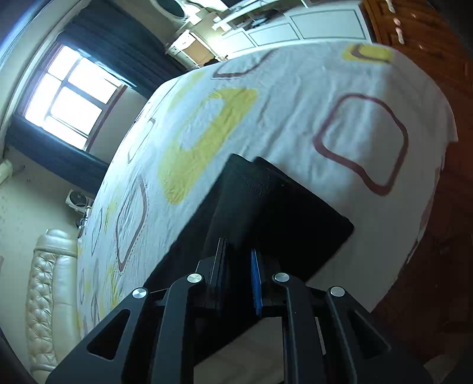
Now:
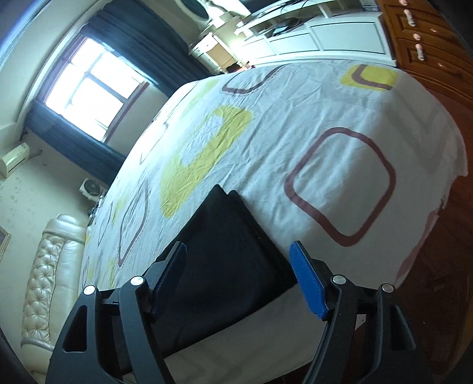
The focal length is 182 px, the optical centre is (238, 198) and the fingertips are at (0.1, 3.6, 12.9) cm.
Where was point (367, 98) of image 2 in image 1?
[371, 70]
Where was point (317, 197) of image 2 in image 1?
[350, 151]
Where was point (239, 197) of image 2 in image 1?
[267, 162]
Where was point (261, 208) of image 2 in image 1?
[294, 169]
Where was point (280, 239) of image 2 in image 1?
[324, 195]
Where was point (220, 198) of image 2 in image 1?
[243, 167]
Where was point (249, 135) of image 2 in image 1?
[260, 108]
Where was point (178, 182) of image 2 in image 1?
[181, 167]
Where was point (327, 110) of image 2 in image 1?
[336, 80]
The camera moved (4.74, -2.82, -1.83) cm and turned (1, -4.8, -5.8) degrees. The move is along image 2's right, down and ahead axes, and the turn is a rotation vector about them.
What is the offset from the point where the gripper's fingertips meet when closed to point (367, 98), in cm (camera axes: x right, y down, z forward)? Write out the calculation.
In image 1: (371, 70)
Lens distortion: too large to triangulate
Estimated depth ≈ 14.6 cm
Right of the camera ≈ 15.0 cm
Down from the camera ≈ -11.7 cm
From the fingertips = (right, down, depth) − fingertips = (15.0, -11.7, 14.6) − (0.1, 3.6, 12.9) = (14.9, -15.3, 1.7) cm
Is that point where the fingertips would close? no
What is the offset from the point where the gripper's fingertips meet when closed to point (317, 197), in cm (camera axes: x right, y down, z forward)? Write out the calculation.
In image 1: (350, 151)
Lens distortion: too large to triangulate
Estimated depth ≈ 14.7 cm
Right of the camera ≈ 6.8 cm
Down from the camera ≈ -0.1 cm
From the fingertips = (right, down, depth) − fingertips = (6.8, -0.1, 14.7) − (0.1, 3.6, 12.9) = (6.7, -3.7, 1.8) cm
Is that point where the fingertips would close? no
